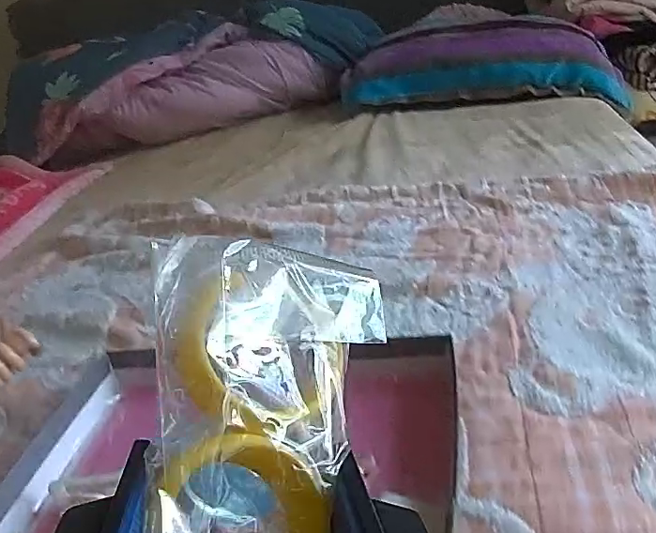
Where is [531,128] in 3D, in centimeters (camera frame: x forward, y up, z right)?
(97.3, 25.0, 37.0)

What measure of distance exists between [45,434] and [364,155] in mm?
727

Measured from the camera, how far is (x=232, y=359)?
12.3cm

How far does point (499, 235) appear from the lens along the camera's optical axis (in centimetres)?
63.3

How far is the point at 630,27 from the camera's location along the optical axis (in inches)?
52.49

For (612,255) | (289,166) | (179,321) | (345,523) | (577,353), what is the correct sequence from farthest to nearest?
(289,166), (612,255), (577,353), (179,321), (345,523)

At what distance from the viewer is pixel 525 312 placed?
48.8cm

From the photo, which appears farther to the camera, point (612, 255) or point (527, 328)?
point (612, 255)

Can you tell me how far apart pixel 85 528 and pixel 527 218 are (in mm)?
646

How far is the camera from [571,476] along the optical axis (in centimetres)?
32.0

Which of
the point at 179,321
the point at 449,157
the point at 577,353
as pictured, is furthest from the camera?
the point at 449,157

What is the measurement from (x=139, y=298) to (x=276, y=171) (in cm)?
42.3

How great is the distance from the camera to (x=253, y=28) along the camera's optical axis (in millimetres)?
1361

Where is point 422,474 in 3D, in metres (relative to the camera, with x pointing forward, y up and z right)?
(0.345, -0.129, 0.063)

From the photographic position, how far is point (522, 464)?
33.8 cm

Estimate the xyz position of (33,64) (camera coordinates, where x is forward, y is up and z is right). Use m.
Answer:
(1.409, 0.595, -0.808)

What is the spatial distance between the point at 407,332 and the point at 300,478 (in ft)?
1.293

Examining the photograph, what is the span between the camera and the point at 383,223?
2.301 feet

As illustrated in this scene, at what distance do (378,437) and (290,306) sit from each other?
276mm

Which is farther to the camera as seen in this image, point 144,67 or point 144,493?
point 144,67

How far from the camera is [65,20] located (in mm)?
2074

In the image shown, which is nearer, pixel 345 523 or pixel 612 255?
pixel 345 523

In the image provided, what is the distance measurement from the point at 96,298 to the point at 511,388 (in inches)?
19.22
